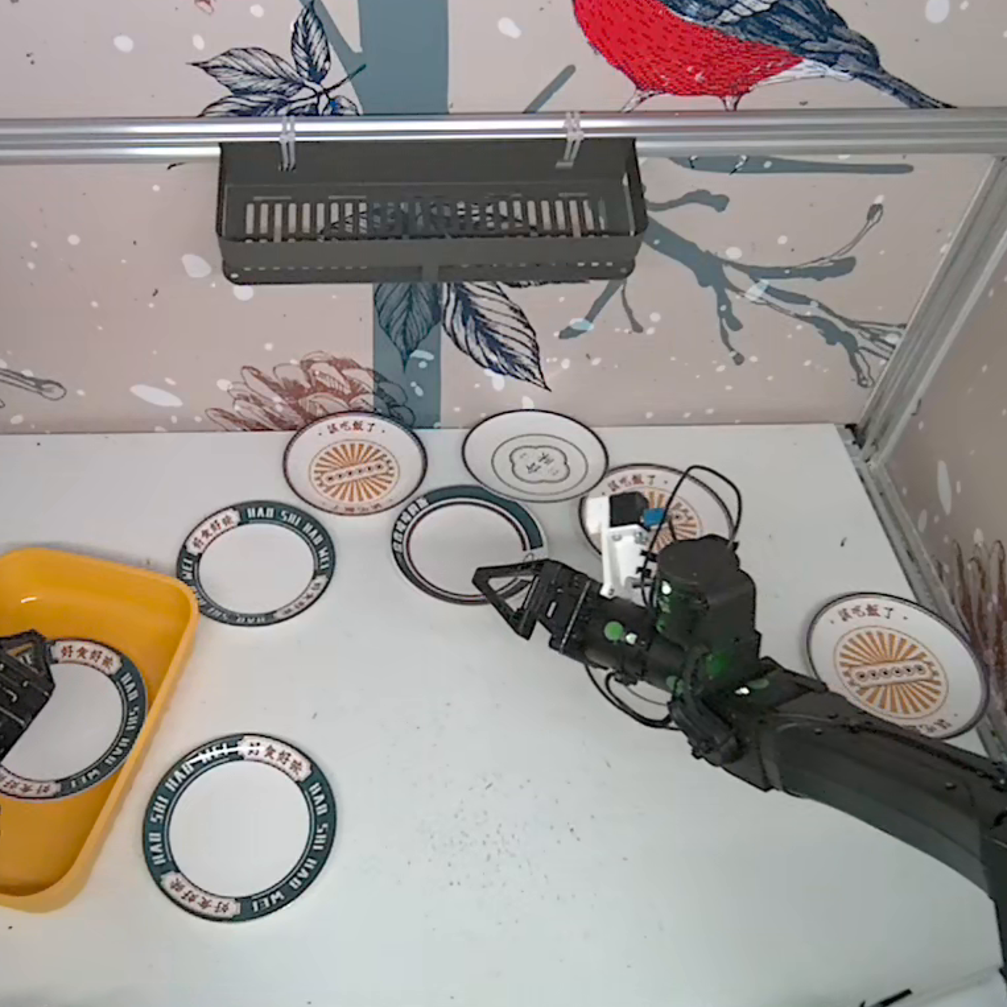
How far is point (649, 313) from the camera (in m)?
1.143
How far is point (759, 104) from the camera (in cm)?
94.3
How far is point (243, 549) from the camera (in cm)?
111.7
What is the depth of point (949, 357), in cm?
113.1
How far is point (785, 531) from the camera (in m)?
1.126
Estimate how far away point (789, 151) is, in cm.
98.9
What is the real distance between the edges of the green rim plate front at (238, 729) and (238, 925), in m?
0.180
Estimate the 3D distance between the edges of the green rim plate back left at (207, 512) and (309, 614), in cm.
18.1
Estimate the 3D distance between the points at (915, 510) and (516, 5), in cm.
77.7
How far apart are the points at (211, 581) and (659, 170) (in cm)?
64.9
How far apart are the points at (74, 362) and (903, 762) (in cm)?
97.5
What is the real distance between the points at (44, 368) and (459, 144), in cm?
58.1
